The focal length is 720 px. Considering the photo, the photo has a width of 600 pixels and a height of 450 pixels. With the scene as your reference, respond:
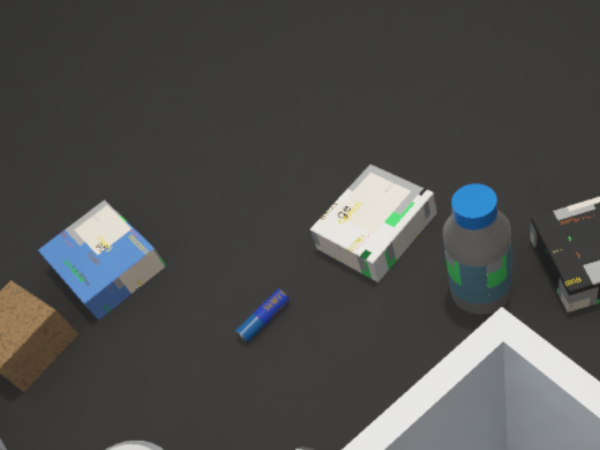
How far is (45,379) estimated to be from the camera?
616mm

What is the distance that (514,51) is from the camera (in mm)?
728

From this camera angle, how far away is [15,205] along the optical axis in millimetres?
766

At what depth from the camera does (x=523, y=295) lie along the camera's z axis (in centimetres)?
55.3

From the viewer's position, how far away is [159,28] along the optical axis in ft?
2.970

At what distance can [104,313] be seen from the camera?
641 millimetres

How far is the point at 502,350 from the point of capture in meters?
0.354

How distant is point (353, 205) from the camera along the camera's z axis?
61.5cm
